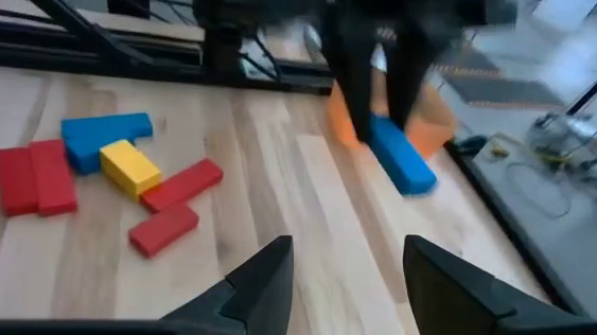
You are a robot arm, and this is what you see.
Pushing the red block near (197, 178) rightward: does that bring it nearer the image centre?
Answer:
yes
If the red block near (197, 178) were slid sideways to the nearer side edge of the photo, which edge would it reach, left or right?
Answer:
left
